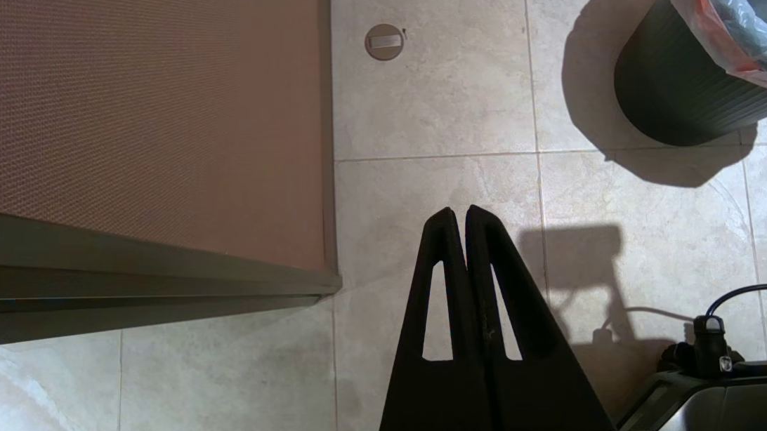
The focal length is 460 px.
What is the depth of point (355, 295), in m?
0.674
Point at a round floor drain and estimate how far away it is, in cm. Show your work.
Location: (383, 41)
Opposite edges: (365, 42), (403, 42)
Size in the image = 403 - 365 = 38 px
Actual size ~ 5.9 cm
Distance = focal length * actual size / size in the image = 460 * 5.9 / 38 = 71.4 cm
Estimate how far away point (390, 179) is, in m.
0.687
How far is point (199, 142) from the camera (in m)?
0.271
